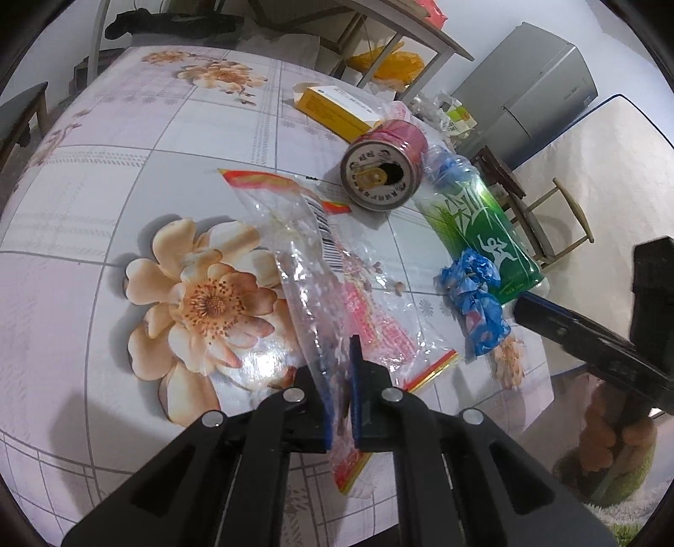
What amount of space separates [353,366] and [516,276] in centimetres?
19.8

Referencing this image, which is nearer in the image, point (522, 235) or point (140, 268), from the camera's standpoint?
point (140, 268)

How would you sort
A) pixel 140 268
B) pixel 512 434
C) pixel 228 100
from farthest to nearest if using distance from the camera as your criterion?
pixel 228 100
pixel 512 434
pixel 140 268

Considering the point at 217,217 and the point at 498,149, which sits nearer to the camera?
the point at 217,217

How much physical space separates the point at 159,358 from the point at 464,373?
20.6 cm

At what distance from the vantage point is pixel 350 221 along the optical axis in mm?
196

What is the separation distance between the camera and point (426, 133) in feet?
1.495

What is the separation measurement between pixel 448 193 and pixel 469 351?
6.29 inches

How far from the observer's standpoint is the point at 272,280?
141 mm

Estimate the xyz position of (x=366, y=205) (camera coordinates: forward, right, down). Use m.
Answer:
(0.200, 0.023, -0.063)

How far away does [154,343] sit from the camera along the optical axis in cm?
9.4

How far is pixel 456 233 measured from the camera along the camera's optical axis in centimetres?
24.7

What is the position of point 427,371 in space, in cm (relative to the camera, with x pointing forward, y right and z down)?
(16.1, 6.1, 5.9)

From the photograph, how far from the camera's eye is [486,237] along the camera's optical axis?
0.218m

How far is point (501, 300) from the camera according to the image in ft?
0.710

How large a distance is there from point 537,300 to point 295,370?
0.540ft

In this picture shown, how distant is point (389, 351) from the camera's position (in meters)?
0.154

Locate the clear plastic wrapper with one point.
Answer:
(320, 269)
